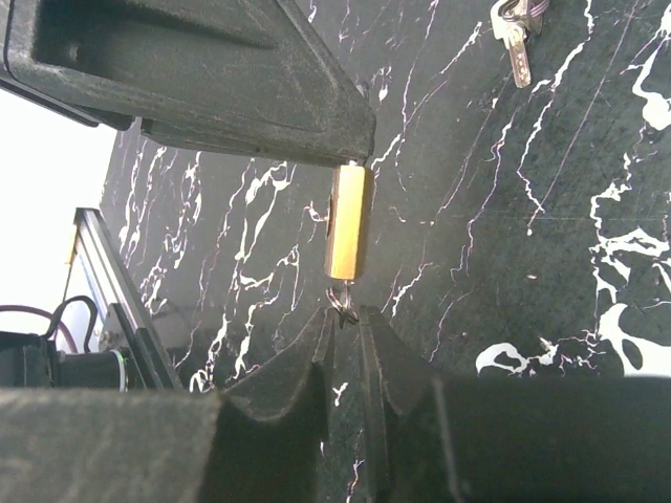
[request] Placing cropped thumbnails of the key @ (507, 30) and the brass padlock side by side in their original left-to-right order, which would be at the left end, the brass padlock or the key @ (507, 30)?
[reply] the brass padlock
[request] Drawing a vertical divider line midway between the brass padlock and the key @ (507, 30), which side of it is the key @ (507, 30) on, left or right?
[reply] right
